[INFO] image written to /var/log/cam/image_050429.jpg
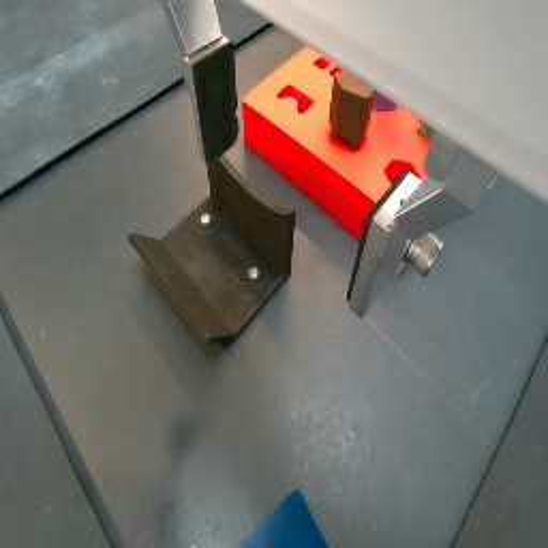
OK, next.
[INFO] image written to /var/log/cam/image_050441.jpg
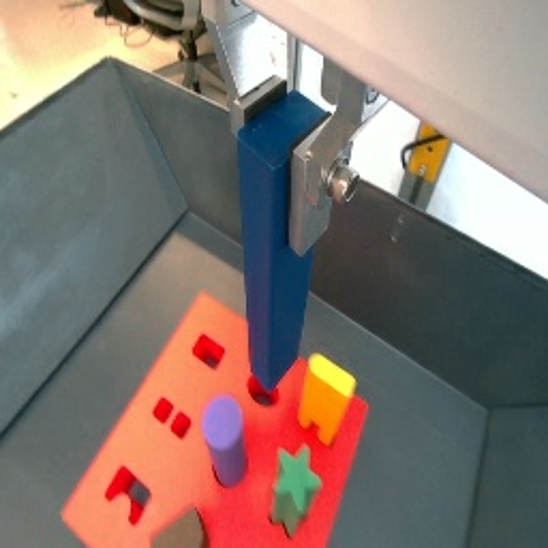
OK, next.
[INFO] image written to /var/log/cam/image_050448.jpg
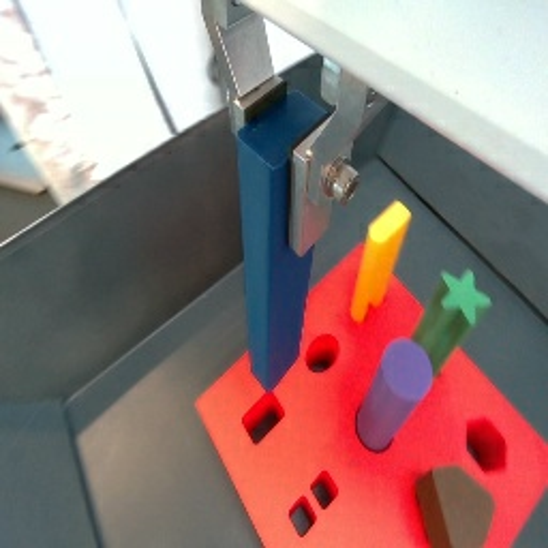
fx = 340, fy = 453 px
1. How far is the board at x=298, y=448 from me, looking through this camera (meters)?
About 0.296 m.
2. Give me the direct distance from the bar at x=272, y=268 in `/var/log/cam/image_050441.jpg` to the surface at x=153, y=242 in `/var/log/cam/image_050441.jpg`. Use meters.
~0.413 m
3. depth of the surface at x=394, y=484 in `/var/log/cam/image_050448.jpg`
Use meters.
Its depth is about 0.280 m.
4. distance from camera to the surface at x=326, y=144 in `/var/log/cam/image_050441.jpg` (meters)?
The camera is 0.112 m from the surface at x=326, y=144 in `/var/log/cam/image_050441.jpg`.
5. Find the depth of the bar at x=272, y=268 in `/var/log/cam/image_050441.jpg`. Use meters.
0.153 m, roughly.
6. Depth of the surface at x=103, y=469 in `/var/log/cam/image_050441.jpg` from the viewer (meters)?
Around 0.336 m.
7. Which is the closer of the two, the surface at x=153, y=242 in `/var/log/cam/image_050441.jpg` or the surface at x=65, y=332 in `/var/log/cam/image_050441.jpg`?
The surface at x=65, y=332 in `/var/log/cam/image_050441.jpg`, by the look of it.
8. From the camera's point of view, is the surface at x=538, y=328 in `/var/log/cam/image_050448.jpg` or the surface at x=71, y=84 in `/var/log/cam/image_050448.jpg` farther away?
The surface at x=538, y=328 in `/var/log/cam/image_050448.jpg` is more distant.
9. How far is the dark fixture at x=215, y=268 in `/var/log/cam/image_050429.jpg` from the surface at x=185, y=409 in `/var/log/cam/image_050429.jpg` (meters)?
Just about 0.108 m.
